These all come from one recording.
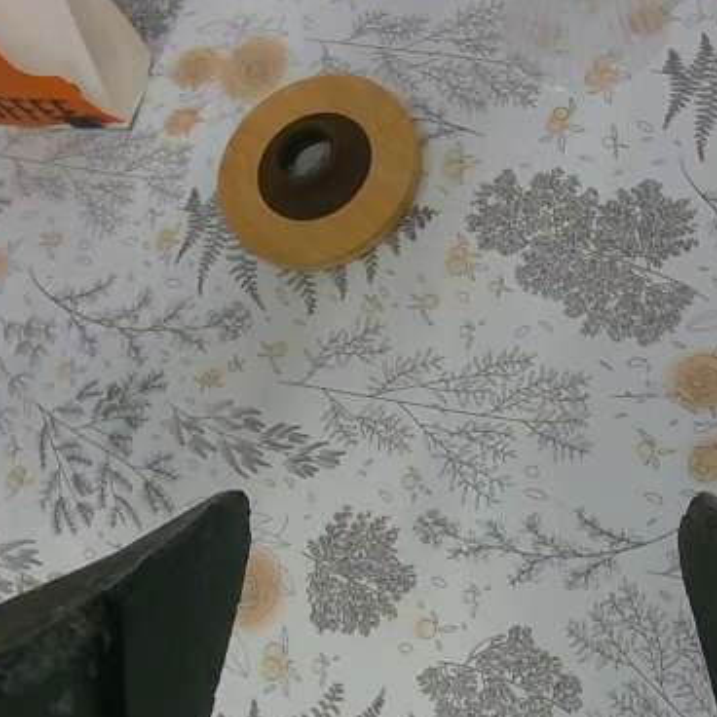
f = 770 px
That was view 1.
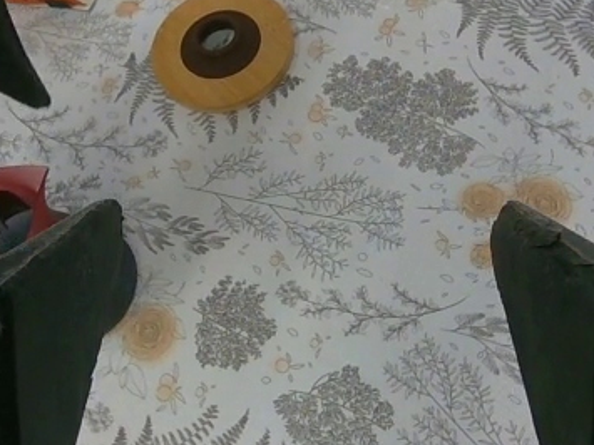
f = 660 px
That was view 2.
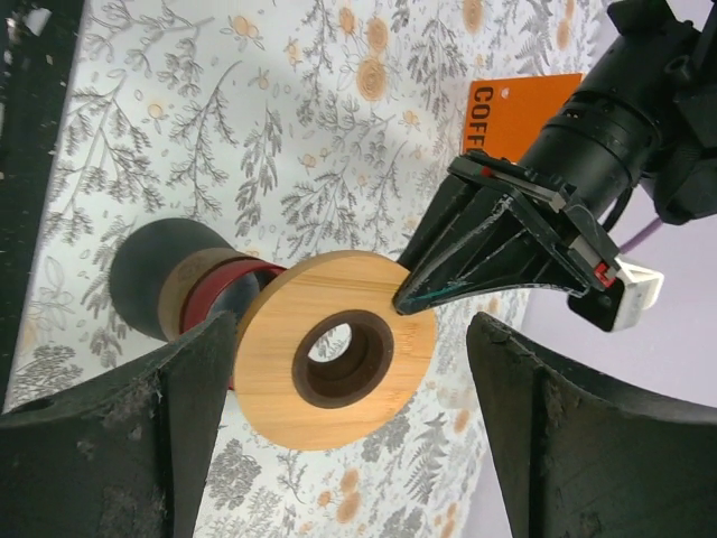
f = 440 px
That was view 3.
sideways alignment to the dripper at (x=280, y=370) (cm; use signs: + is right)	-3.5
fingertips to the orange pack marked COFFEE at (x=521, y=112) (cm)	42.4
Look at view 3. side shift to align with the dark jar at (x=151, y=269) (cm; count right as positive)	-12.7
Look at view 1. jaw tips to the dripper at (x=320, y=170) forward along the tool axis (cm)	29.8
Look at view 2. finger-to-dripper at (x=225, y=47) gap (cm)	40.5
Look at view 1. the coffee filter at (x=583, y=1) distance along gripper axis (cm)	37.9
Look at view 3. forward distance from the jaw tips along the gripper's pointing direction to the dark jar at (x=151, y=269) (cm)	9.7
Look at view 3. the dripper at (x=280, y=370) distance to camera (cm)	21.3
